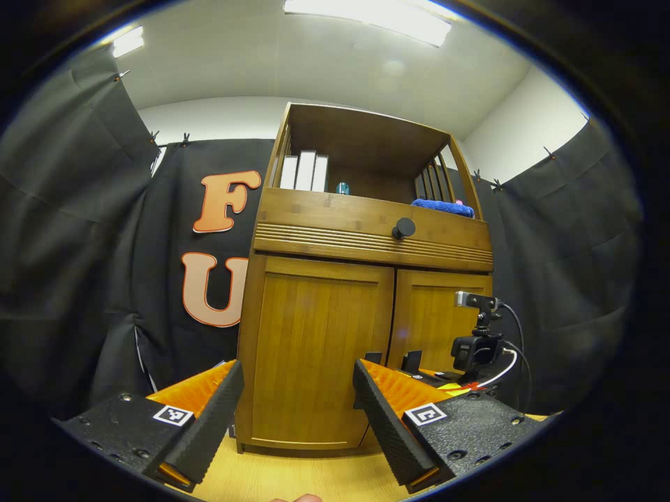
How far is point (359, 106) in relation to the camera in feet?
5.547

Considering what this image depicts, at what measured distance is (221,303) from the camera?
696 millimetres

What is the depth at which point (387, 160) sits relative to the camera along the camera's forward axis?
80.0 cm

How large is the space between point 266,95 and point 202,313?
2084mm

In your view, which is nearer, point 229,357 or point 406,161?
point 229,357

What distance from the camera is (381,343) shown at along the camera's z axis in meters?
0.386

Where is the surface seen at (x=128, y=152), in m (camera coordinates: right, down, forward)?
(-0.866, -0.511, 0.556)

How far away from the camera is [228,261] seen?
72.3cm

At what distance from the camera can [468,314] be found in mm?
419

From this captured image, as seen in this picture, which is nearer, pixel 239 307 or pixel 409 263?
pixel 409 263

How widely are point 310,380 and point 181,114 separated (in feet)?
7.559

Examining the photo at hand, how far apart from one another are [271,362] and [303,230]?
28.6 cm

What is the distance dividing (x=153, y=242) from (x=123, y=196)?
0.896 ft

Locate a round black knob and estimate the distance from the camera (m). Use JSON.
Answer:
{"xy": [403, 229], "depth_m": 0.406}

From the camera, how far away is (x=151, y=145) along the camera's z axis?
2.302 ft

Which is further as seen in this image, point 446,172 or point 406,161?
point 406,161

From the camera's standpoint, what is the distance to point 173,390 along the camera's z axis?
70 millimetres

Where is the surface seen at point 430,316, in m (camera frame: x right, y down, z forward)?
(0.206, 0.151, 0.421)
